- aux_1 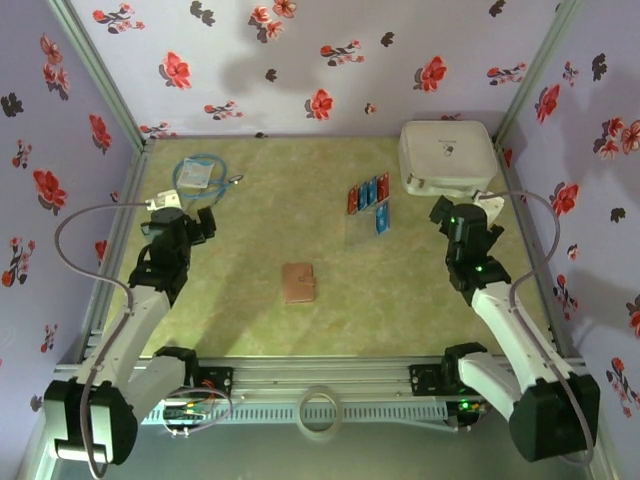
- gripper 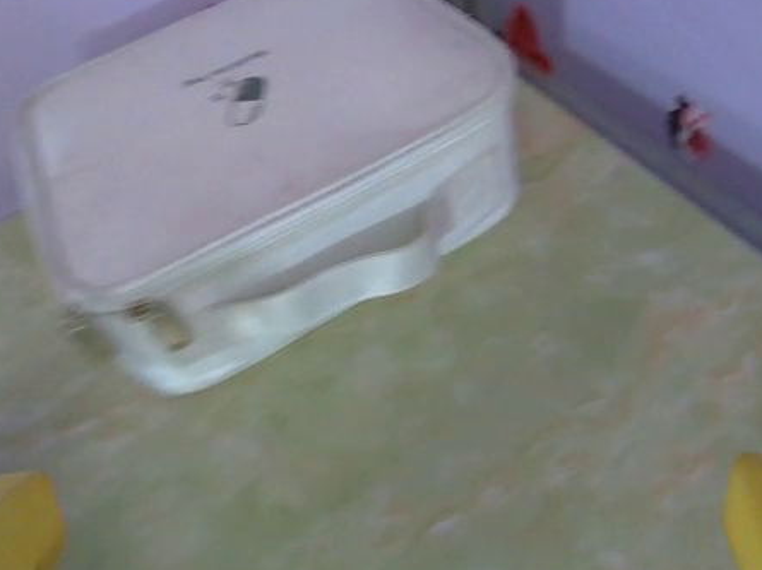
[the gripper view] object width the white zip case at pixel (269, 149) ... 9.9 in
